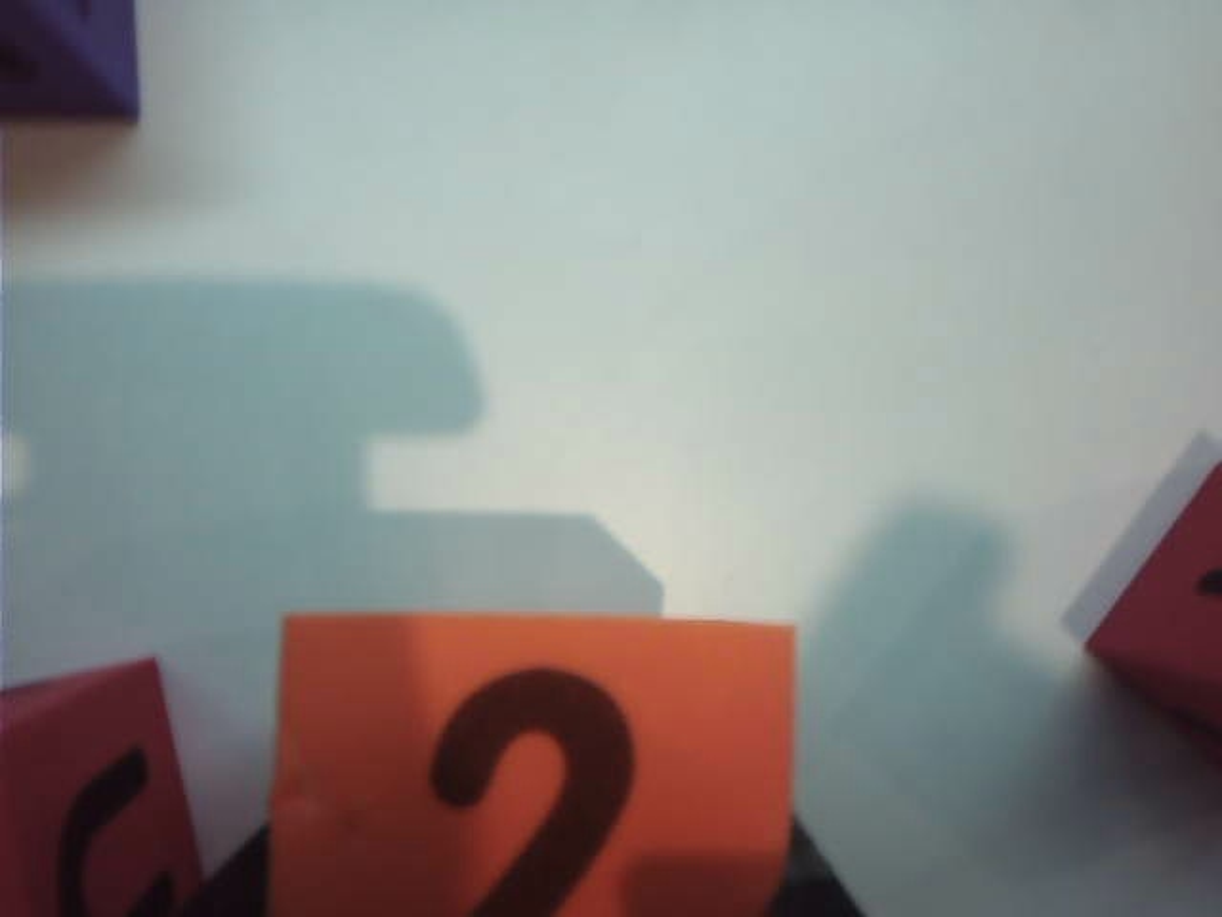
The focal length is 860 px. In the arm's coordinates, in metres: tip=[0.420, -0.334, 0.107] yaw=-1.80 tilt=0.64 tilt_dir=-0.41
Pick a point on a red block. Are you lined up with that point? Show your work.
Red block: at (96, 820)
Where the gripper would land if it went straight down: (542, 808)
Error right in the picture ≈ -0.058 m
Error up in the picture ≈ -0.008 m
Picture right, in the arm's axes = (cos(yaw), sin(yaw)) = (cos(-1.80), sin(-1.80)) = (-0.227, -0.974)
Picture up, in the arm's axes = (-sin(yaw), cos(yaw)) = (0.974, -0.227)
Move = error right * picture right + error up * picture up = -0.058 * (-0.227, -0.974) + (-0.008) * (0.974, -0.227) = (0.005, 0.058) m
Target = tip + move = (0.420, -0.334) + (0.005, 0.058) = (0.425, -0.276) m
Length of the move = sqrt(0.005^2 + 0.058^2) = 0.058 m
Lined up (within 0.02 m)? 0.058 >= 0.02, so no
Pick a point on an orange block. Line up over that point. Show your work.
Orange block: at (489, 765)
Where the gripper would land if it went straight down: (542, 808)
Error right in the picture ≈ -0.006 m
Error up in the picture ≈ 0.008 m
Picture right, in the arm's axes = (cos(yaw), sin(yaw)) = (cos(-1.80), sin(-1.80)) = (-0.227, -0.974)
Picture up, in the arm's axes = (-sin(yaw), cos(yaw)) = (0.974, -0.227)
Move = error right * picture right + error up * picture up = -0.006 * (-0.227, -0.974) + 0.008 * (0.974, -0.227) = (0.009, 0.004) m
Target = tip + move = (0.420, -0.334) + (0.009, 0.004) = (0.429, -0.330) m
Length of the move = sqrt(0.009^2 + 0.004^2) = 0.010 m
Lined up already (within 0.02 m)? 0.010 < 0.02, so yes
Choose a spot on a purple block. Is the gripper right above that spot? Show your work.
Purple block: at (65, 48)
Where the gripper would land if it went straight down: (542, 808)
Error right in the picture ≈ -0.072 m
Error up in the picture ≈ 0.099 m
Picture right, in the arm's axes = (cos(yaw), sin(yaw)) = (cos(-1.80), sin(-1.80)) = (-0.227, -0.974)
Picture up, in the arm's axes = (-sin(yaw), cos(yaw)) = (0.974, -0.227)
Move = error right * picture right + error up * picture up = -0.072 * (-0.227, -0.974) + 0.099 * (0.974, -0.227) = (0.113, 0.048) m
Target = tip + move = (0.420, -0.334) + (0.113, 0.048) = (0.533, -0.286) m
Length of the move = sqrt(0.113^2 + 0.048^2) = 0.123 m
Lined up (within 0.02 m)? 0.123 >= 0.02, so no
